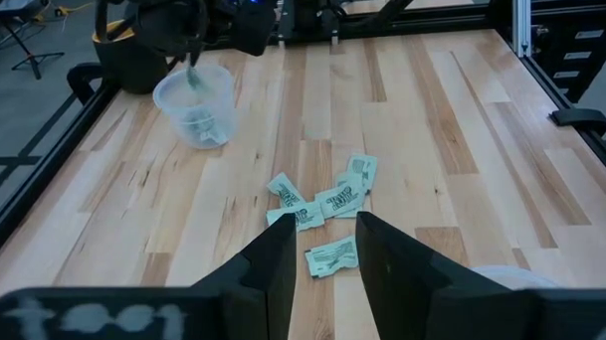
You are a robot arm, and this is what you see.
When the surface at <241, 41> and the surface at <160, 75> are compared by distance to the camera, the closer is the surface at <241, 41>.
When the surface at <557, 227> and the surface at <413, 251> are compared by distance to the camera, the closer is the surface at <413, 251>.
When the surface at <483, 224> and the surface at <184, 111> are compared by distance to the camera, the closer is the surface at <483, 224>.
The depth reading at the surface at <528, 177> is 381 millimeters.
